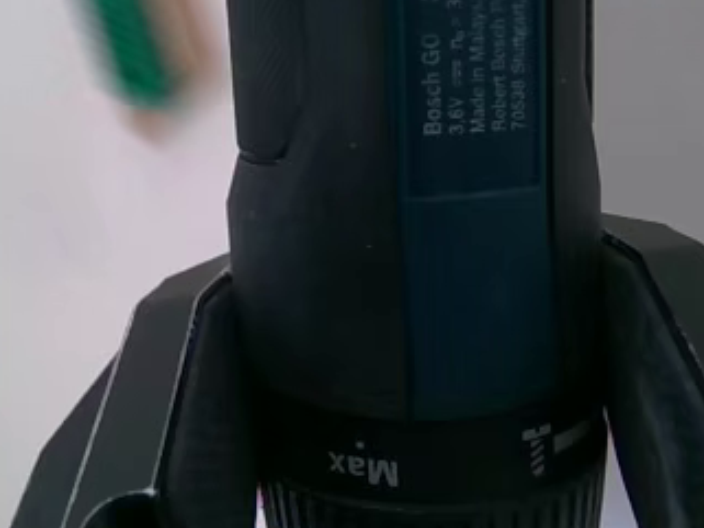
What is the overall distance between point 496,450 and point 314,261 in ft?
0.08

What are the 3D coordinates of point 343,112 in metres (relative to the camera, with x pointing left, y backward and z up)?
(0.001, -0.070, 0.012)

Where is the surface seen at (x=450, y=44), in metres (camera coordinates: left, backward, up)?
(-0.008, -0.068, 0.017)

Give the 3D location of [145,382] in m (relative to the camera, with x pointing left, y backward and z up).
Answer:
(0.017, -0.070, -0.009)

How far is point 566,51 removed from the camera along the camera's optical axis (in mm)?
71

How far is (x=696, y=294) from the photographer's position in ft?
0.24

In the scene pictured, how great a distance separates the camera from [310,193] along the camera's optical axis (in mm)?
73

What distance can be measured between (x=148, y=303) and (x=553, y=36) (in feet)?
0.14

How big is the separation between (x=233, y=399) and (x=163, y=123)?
0.12 metres

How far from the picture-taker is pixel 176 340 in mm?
75

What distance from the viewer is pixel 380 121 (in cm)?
6.9

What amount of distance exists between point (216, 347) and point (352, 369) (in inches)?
0.50

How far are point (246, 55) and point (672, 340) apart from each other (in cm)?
4.2

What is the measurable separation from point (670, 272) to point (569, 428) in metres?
0.02

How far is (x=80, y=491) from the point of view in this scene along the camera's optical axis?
0.205 ft

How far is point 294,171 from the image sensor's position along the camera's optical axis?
73mm

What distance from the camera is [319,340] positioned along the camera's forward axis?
7.7 cm

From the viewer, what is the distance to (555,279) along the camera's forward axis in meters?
0.08
